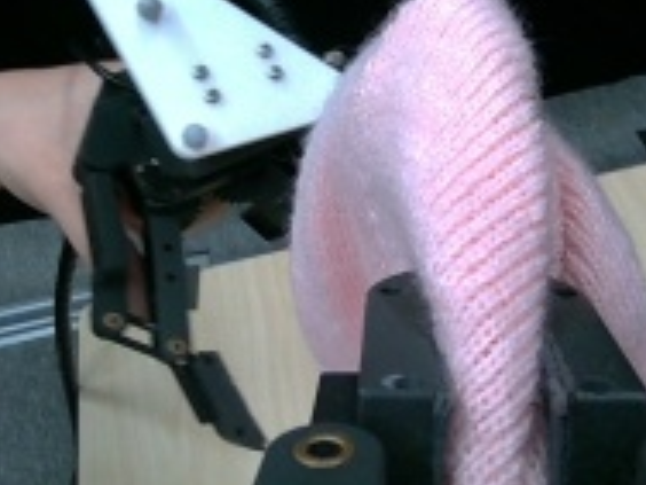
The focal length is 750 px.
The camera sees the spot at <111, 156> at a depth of 0.25 meters.
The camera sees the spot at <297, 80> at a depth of 0.24 meters.
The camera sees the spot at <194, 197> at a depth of 0.26 meters.
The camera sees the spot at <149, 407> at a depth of 0.54 meters.
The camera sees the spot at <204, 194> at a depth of 0.26 meters.
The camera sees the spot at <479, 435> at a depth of 0.08 meters.
